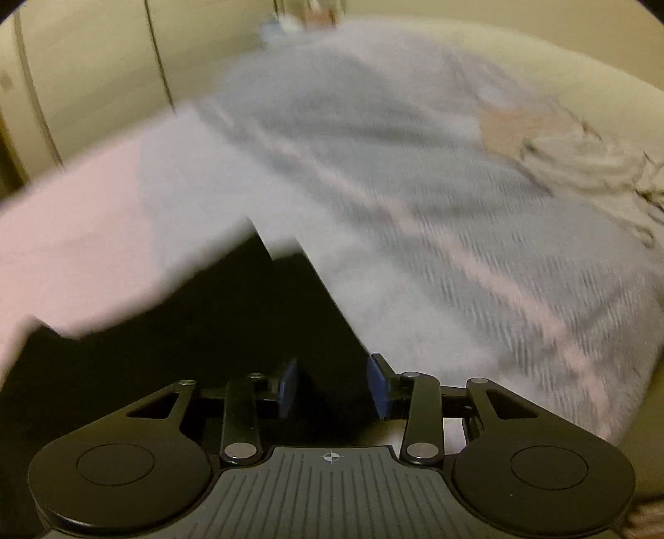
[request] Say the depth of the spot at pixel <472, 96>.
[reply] Approx. 0.523 metres.
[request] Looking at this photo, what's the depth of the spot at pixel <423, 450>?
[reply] Approx. 0.056 metres.
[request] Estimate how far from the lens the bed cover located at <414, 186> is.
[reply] Approx. 0.377 metres.
